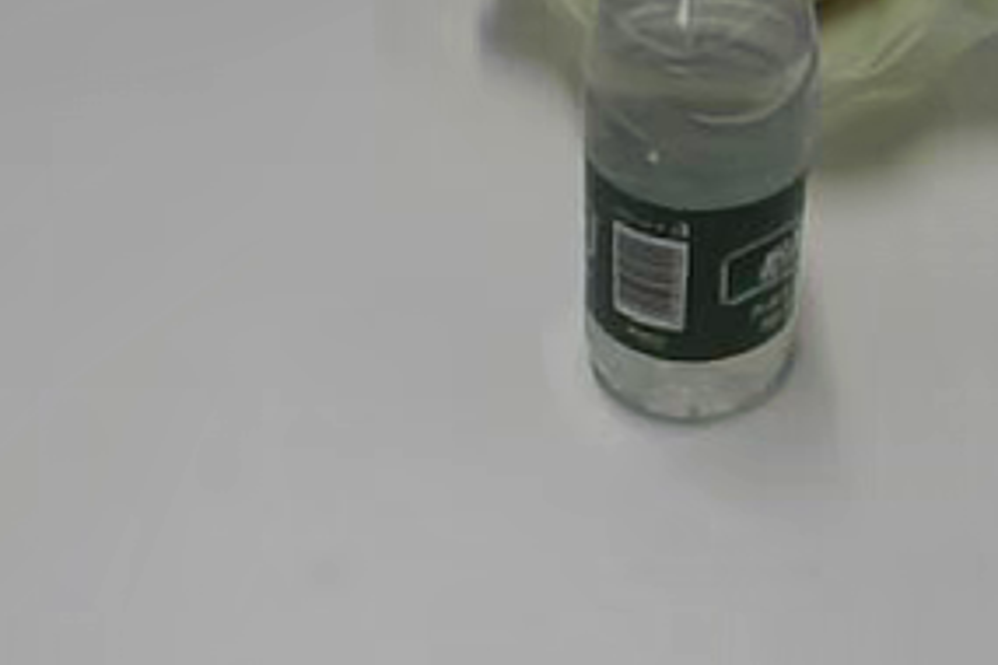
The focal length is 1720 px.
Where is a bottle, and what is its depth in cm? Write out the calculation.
Location: (705, 33)
Edges: (586, 84), (814, 84)
Apparent size = 814 − 586 = 228 px
True size ≈ 5.3 cm
Distance = focal length × true size / apparent size = 1720 × 5.3 / 228 = 40.0 cm
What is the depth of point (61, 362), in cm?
47.5
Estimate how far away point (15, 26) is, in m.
0.586
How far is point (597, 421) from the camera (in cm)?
46.7
